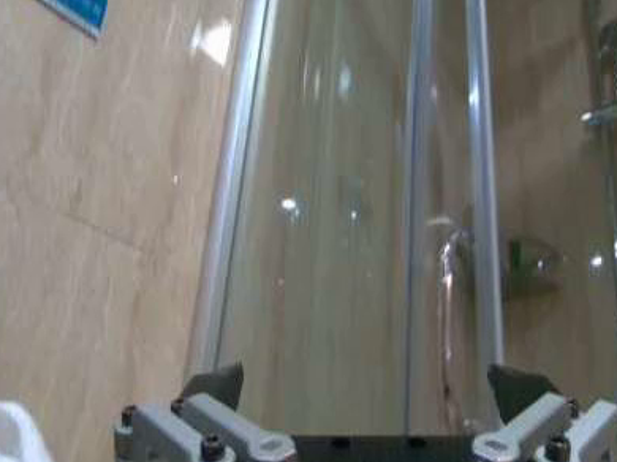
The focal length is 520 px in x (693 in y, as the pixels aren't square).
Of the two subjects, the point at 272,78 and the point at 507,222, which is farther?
the point at 507,222

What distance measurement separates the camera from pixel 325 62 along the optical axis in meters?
0.97

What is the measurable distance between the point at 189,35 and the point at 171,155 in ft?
0.57

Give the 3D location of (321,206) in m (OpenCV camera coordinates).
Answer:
(0.022, -0.031, 0.856)

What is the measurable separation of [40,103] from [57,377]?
0.28 m

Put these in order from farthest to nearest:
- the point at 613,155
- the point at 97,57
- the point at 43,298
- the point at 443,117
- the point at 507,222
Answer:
1. the point at 507,222
2. the point at 613,155
3. the point at 97,57
4. the point at 43,298
5. the point at 443,117

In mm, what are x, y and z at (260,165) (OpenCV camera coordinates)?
(-81, -84, 875)

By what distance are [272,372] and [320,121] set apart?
351 millimetres

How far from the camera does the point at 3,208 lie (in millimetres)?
681

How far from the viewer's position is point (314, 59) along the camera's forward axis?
983mm

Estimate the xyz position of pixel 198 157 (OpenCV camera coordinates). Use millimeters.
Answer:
(-188, -96, 895)

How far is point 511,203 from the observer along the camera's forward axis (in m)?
1.35

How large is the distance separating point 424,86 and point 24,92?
1.765 feet

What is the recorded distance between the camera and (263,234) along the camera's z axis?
839 mm

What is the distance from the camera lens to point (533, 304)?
1.27m

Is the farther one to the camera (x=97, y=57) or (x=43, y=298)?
(x=97, y=57)

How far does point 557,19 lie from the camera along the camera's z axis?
4.231 feet

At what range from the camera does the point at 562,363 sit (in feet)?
3.93

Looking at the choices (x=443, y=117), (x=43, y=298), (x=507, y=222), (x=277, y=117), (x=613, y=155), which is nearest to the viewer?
(x=443, y=117)

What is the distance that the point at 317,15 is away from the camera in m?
1.02

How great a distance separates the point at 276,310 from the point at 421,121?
32.5 centimetres

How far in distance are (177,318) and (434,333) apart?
1.437ft

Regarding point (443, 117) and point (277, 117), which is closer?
point (443, 117)
